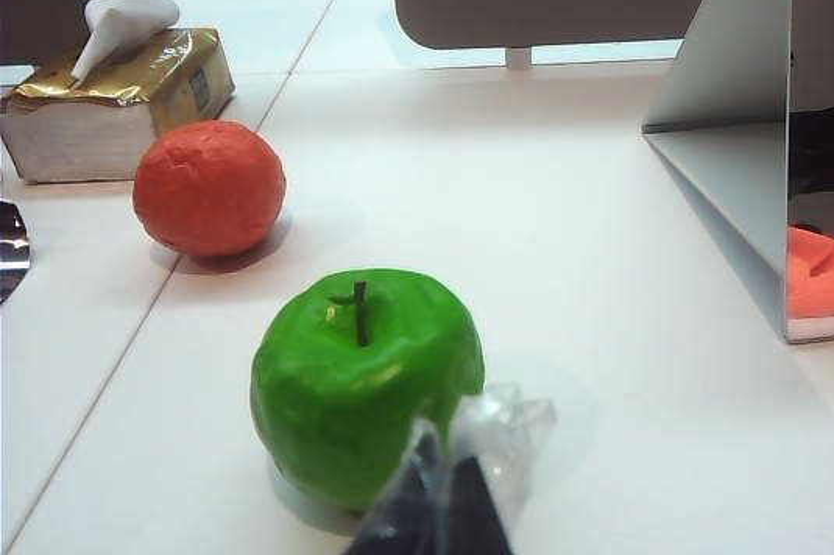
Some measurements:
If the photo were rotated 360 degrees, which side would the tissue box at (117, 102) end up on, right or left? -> Left.
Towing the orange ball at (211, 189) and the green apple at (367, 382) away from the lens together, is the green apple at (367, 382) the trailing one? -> Yes.
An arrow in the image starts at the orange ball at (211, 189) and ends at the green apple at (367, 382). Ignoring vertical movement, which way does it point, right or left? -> Right.
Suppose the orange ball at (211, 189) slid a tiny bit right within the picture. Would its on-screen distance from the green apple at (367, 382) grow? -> No.
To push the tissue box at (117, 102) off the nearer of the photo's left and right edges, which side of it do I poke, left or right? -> Right.
